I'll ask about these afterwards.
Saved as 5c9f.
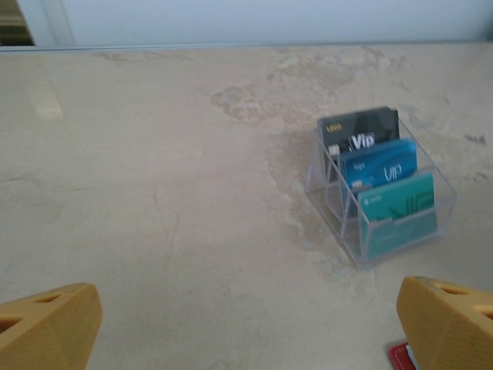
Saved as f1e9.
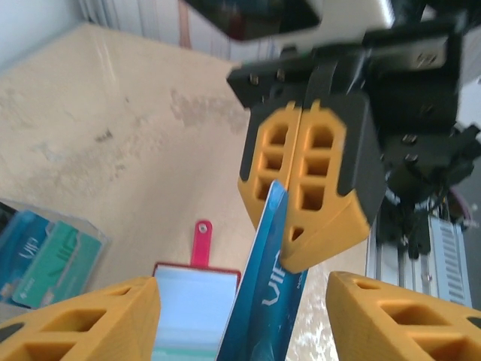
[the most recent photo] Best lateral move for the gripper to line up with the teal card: left.
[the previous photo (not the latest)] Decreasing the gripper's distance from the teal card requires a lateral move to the right.
